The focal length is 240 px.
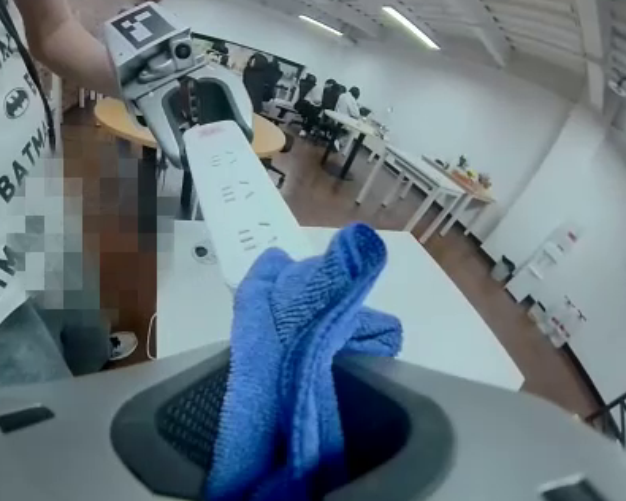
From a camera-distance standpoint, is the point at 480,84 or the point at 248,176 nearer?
the point at 248,176

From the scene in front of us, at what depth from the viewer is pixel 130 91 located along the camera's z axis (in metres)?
0.142

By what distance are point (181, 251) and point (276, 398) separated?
16.11 inches

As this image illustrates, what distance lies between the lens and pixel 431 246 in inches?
107.50

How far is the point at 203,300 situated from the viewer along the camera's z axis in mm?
356

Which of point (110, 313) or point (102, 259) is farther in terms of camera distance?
point (102, 259)

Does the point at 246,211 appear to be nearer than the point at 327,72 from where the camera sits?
Yes

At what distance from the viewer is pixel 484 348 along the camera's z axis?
54.4 cm

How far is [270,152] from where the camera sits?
3.170ft

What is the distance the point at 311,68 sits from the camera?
4.661 metres

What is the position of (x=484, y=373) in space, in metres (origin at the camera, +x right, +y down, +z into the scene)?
(0.406, 0.293, 0.481)

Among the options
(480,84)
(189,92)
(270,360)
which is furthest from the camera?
(480,84)

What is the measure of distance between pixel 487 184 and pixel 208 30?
5.888 meters

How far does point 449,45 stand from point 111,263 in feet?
17.831

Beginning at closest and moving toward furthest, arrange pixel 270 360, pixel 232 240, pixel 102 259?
pixel 270 360 < pixel 232 240 < pixel 102 259

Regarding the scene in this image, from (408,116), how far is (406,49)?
1442 millimetres

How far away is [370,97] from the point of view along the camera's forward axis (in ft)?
14.922

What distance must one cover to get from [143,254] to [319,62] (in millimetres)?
5803

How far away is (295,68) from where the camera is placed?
4.496m

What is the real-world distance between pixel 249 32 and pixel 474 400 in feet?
19.938

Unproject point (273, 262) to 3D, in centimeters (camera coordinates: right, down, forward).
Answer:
(-1.5, 0.5, 9.2)

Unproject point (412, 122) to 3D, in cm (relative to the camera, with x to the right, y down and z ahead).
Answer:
(189.9, -230.2, 391.7)

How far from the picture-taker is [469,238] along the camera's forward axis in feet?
11.410
